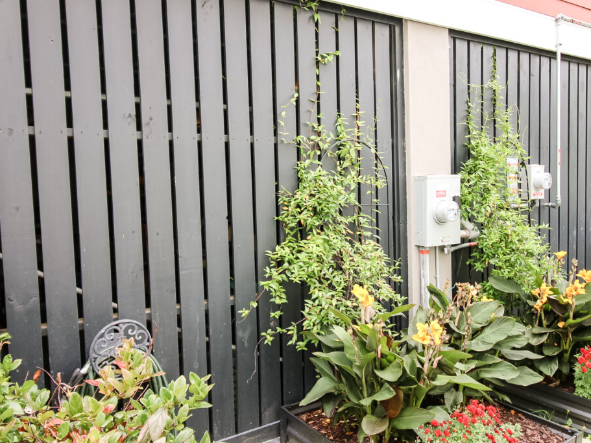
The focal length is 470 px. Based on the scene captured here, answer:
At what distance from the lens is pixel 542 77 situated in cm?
519

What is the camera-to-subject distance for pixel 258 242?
3.37 meters

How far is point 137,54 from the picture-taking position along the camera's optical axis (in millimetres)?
2923

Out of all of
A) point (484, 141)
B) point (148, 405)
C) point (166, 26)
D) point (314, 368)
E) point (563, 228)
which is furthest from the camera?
point (563, 228)

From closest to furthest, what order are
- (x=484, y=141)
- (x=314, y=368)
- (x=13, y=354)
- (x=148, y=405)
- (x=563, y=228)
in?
(x=148, y=405) < (x=13, y=354) < (x=314, y=368) < (x=484, y=141) < (x=563, y=228)

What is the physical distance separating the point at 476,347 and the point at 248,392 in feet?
5.26

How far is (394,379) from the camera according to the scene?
2643 millimetres

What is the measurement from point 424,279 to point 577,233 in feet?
8.98

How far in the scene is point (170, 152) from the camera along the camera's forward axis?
309cm

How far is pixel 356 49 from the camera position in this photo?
12.5 feet

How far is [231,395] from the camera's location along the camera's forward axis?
330cm

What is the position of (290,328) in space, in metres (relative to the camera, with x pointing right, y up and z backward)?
(-0.04, -0.74, -3.27)

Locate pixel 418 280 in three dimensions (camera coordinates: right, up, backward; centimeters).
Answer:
(106, -51, -408)

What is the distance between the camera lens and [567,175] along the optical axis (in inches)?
216

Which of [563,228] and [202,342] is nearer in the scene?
[202,342]

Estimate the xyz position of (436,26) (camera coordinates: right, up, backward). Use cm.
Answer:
(124, 171, -416)

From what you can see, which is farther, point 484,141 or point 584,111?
point 584,111

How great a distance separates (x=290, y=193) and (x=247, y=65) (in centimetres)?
96

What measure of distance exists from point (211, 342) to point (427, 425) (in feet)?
4.83

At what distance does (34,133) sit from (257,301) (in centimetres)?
178

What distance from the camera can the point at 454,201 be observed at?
13.2 feet

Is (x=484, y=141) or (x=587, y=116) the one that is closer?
(x=484, y=141)

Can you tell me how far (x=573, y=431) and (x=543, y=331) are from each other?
2.56ft
